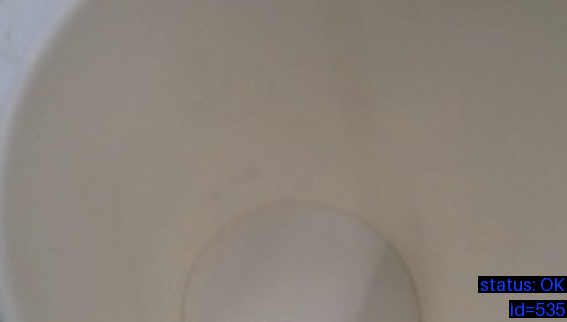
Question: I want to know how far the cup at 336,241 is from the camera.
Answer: 13.9 cm

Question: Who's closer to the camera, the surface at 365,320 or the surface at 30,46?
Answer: The surface at 365,320

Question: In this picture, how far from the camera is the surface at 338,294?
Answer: 13.4 cm

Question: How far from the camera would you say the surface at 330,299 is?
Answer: 13.3 cm

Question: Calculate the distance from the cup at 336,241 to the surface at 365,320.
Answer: 2.0 cm

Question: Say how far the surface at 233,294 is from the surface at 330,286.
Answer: 2.3 cm

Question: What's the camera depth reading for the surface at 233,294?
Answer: 13.3 cm

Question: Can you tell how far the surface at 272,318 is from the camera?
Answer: 13.1 cm

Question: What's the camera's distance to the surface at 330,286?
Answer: 13.4 cm

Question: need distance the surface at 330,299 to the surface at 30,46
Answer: 11.0 cm

